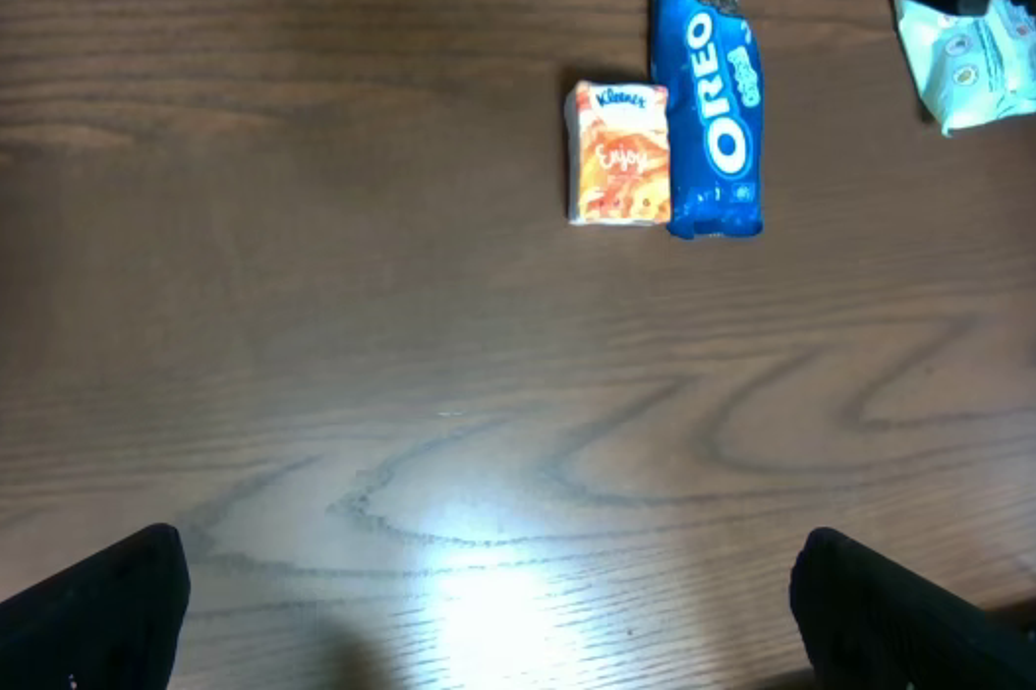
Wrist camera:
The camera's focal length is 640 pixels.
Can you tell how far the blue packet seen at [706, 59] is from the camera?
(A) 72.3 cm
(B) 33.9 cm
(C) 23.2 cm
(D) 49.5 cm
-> (B)
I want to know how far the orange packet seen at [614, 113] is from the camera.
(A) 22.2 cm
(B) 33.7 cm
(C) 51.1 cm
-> (B)
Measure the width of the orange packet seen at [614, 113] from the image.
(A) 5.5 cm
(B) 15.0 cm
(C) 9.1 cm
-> (A)
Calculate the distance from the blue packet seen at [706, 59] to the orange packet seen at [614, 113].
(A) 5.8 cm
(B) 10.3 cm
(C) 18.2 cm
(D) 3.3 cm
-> (A)
